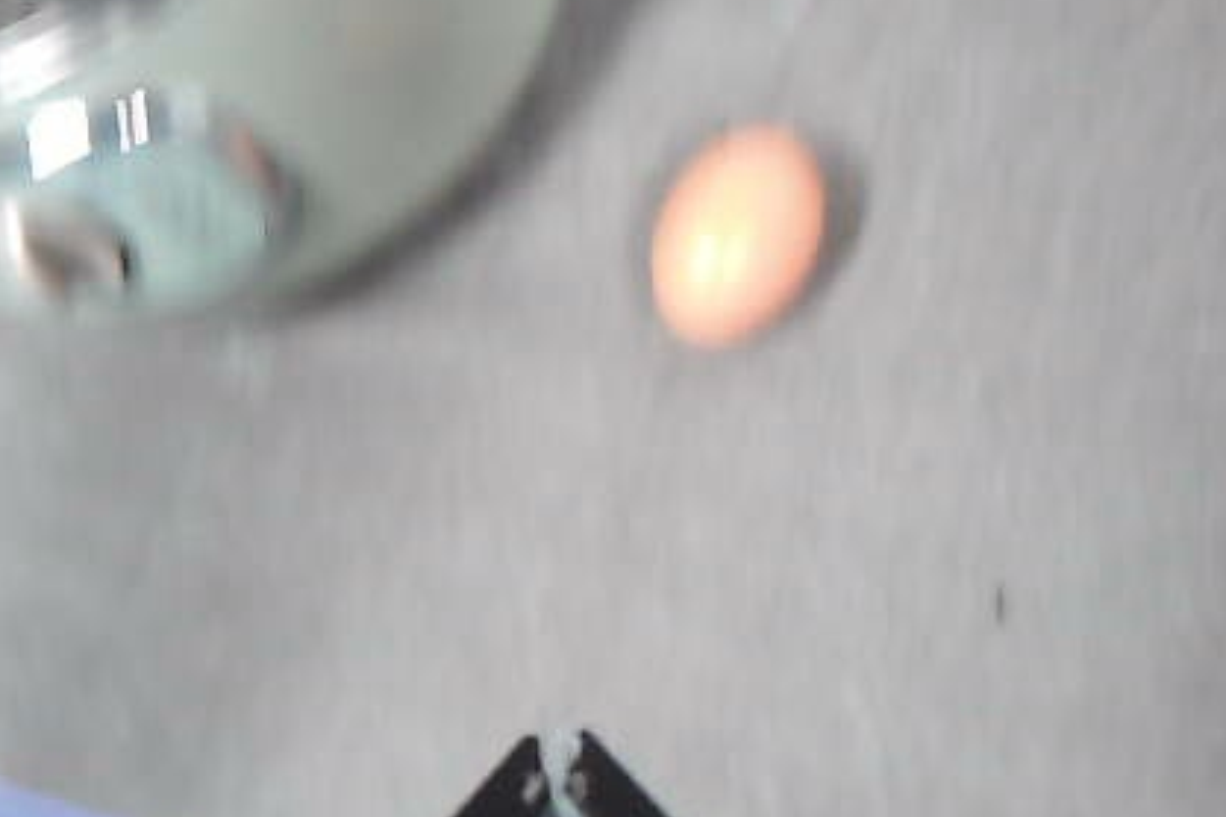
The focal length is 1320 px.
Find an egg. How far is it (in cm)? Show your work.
Pixel: (742, 224)
Opposite edges: (707, 345), (770, 128)
Apparent size = √((770 − 707)² + (345 − 128)²) = 226 px
Physical size ≈ 6.2 cm
Distance = focal length × physical size / apparent size = 1320 × 6.2 / 226 = 36.2 cm
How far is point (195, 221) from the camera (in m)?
0.354
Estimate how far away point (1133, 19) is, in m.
0.372
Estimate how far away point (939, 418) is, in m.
0.356
